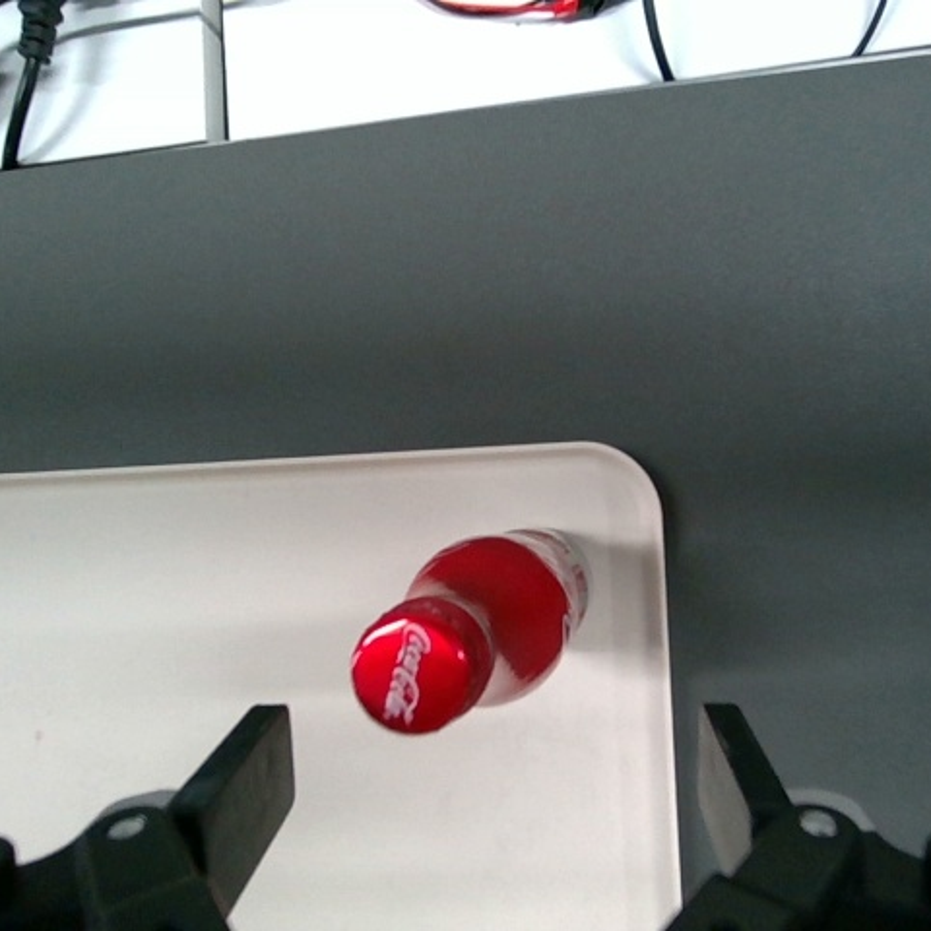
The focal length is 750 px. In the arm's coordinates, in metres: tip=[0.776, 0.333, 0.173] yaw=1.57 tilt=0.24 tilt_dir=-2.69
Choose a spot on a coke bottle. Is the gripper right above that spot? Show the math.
Coke bottle: pixel (472, 629)
Spot straight below the gripper: (516, 681)
Gap right in the image ≈ -0.005 m
Gap up in the image ≈ 0.018 m
Image right, in the arm's axes = (cos(yaw), sin(yaw)) = (cos(1.57), sin(1.57)) = (0.001, 1.000)
Image up, in the arm's axes = (-sin(yaw), cos(yaw)) = (-1.000, 0.001)
Move = gap right × image right + gap up × image up = -0.005 × (0.001, 1.000) + 0.018 × (-1.000, 0.001) = (-0.018, -0.005) m
New position = tip + move = (0.776, 0.333) + (-0.018, -0.005) = (0.758, 0.328) m
Distance to move = √((-0.018)² + (-0.005)²) = 0.019 m
Lined up (within 0.02 m)? 0.019 < 0.02, so yes
